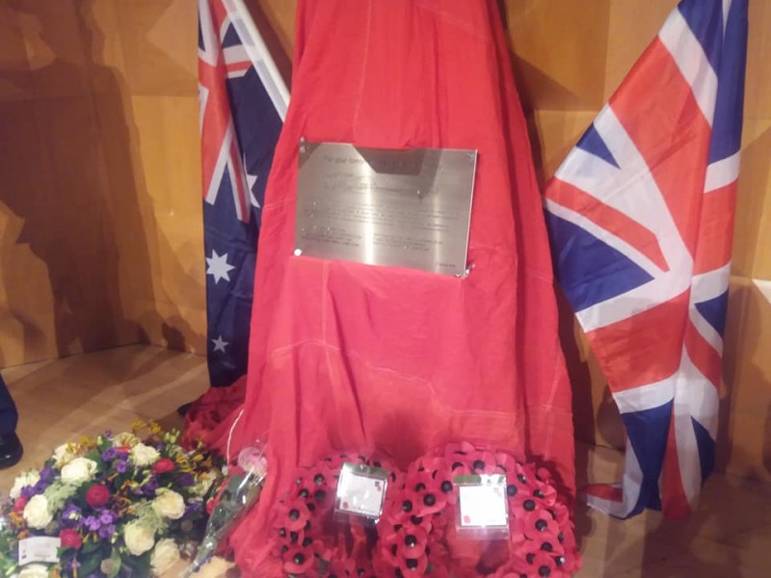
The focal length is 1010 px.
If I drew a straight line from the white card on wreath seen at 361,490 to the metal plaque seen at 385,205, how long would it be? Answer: It's about 0.6 meters.
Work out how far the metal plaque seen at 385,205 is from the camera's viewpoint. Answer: 2.3 meters from the camera.
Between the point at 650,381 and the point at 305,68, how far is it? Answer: It's about 1.0 meters.
